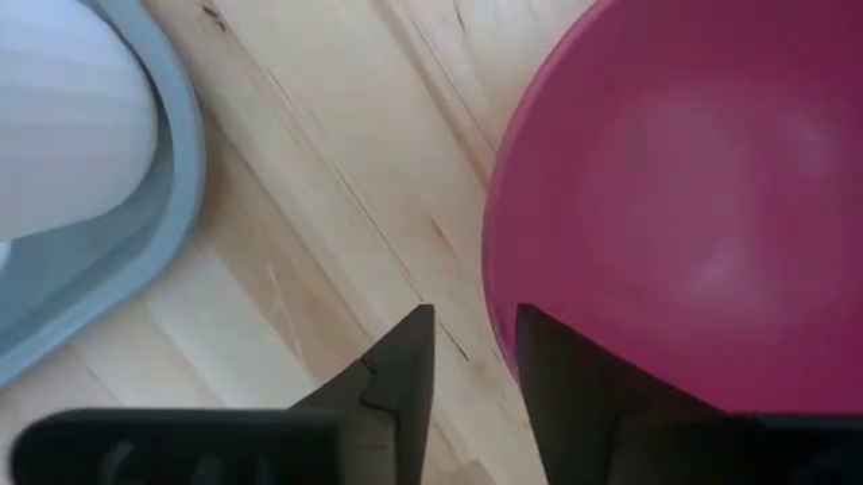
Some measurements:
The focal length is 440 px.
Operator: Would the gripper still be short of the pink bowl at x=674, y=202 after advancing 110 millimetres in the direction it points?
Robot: nope
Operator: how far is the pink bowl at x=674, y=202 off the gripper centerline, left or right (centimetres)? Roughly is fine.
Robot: Roughly 8 centimetres to the right.
